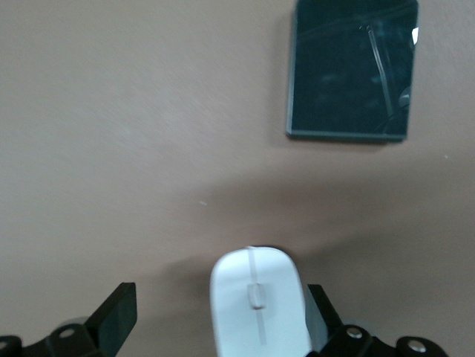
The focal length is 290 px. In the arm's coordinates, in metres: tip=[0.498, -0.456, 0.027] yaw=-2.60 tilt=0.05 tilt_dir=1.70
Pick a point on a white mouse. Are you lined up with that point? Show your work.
White mouse: pixel (257, 305)
Going straight down, the gripper lands at: (224, 273)
Error right in the picture ≈ 0.021 m
Error up in the picture ≈ -0.019 m
Picture right, in the arm's axes = (cos(yaw), sin(yaw)) = (cos(-2.60), sin(-2.60)) = (-0.857, -0.516)
Picture up, in the arm's axes = (-sin(yaw), cos(yaw)) = (0.516, -0.857)
Move = error right * picture right + error up * picture up = 0.021 * (-0.857, -0.516) + (-0.019) * (0.516, -0.857) = (-0.028, 0.005) m
Target = tip + move = (0.498, -0.456) + (-0.028, 0.005) = (0.470, -0.451) m
Length of the move = sqrt((-0.028)^2 + 0.005^2) = 0.028 m
Lined up (within 0.02 m)? 0.028 >= 0.02, so no
